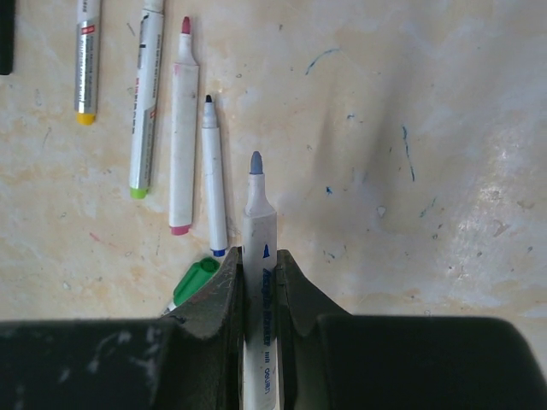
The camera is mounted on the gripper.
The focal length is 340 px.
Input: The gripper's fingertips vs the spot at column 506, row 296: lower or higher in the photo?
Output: In the photo, the gripper's fingertips appear higher than the spot at column 506, row 296.
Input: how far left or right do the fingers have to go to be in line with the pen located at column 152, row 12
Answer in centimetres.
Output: For the pen located at column 152, row 12: 5.3 cm to the left.
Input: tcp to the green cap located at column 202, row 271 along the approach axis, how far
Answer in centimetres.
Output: It's 1.6 cm.
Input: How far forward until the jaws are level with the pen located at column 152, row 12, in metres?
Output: 0.092 m more.
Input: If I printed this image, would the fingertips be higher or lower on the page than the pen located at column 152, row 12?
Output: The fingertips are lower in the image.
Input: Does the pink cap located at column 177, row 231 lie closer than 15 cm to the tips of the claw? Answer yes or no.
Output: yes
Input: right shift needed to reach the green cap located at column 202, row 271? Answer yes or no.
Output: no
